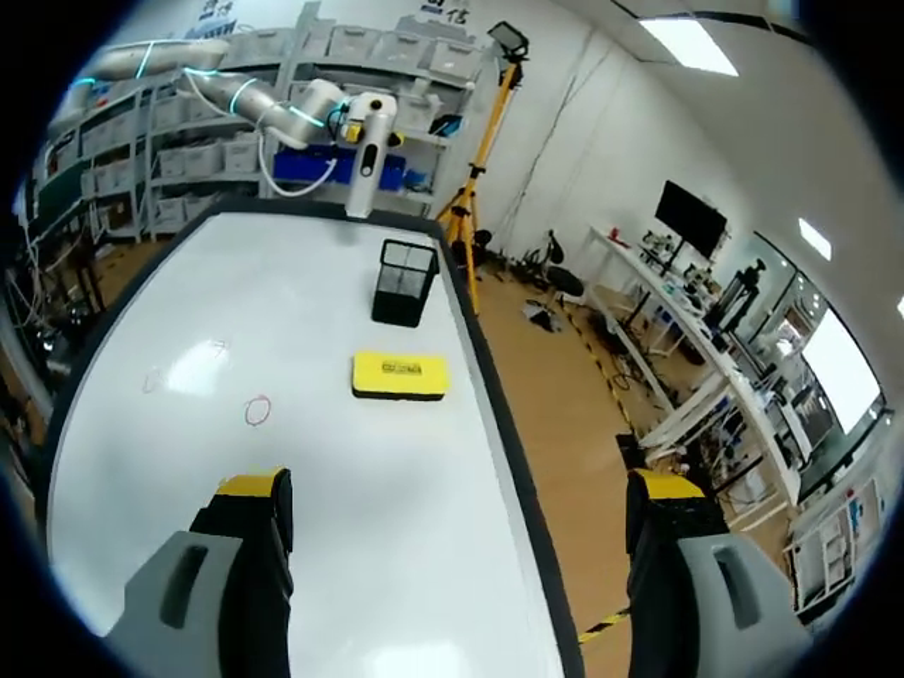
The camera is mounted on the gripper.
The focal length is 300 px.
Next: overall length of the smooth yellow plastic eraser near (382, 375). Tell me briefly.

Around 4.2 inches, longest side.

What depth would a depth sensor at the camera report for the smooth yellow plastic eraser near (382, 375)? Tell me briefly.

Depth: 12.5 inches.

